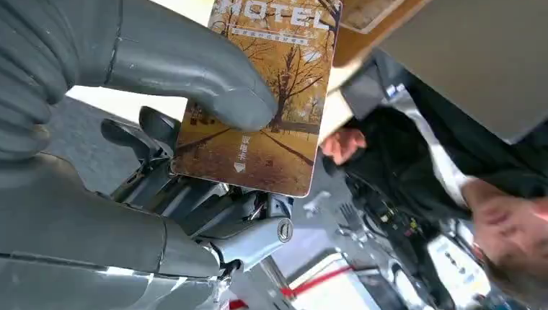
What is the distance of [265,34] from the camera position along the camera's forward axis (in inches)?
4.97

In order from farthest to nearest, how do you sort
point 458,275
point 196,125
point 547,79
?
point 458,275
point 547,79
point 196,125

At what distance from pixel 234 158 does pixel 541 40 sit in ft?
1.326

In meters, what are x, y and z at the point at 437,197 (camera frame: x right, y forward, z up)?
(0.404, 0.779, -0.107)

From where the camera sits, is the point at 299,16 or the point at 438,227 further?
the point at 438,227

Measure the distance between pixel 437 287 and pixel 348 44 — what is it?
1923 mm

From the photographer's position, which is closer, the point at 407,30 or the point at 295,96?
the point at 295,96

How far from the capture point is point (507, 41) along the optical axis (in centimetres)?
36.8

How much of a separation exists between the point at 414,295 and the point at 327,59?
2003mm

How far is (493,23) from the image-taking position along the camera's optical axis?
38.5cm

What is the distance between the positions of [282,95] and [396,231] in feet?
6.978

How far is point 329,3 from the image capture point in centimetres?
12.8

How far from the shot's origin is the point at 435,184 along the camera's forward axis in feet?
2.569

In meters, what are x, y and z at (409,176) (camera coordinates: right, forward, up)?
(0.349, 0.813, -0.055)

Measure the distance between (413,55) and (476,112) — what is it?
0.118 m

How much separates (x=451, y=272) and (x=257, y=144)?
6.706 feet

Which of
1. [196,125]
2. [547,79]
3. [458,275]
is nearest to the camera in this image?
[196,125]

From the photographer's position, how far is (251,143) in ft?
0.403

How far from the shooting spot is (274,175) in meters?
0.123

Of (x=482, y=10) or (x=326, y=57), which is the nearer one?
(x=326, y=57)

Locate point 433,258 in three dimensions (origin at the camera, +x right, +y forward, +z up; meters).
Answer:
(0.928, 1.824, -0.603)

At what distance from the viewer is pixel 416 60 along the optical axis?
1.386 ft

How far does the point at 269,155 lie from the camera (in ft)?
0.403
